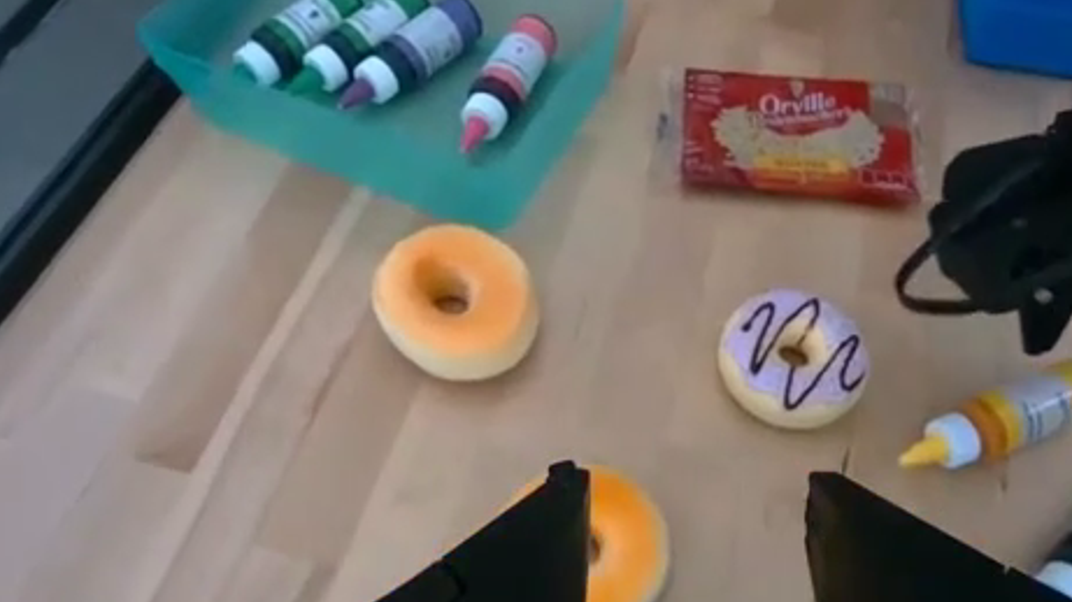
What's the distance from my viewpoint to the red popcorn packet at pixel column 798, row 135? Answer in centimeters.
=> 51 centimeters
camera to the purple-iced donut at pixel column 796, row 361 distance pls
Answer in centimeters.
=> 42 centimeters
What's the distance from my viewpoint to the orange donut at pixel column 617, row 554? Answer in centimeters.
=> 36 centimeters
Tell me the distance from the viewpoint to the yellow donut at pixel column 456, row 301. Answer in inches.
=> 17 inches
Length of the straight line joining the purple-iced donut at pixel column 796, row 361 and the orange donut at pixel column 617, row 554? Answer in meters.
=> 0.15 meters
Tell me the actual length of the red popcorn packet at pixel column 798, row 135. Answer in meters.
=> 0.17 meters
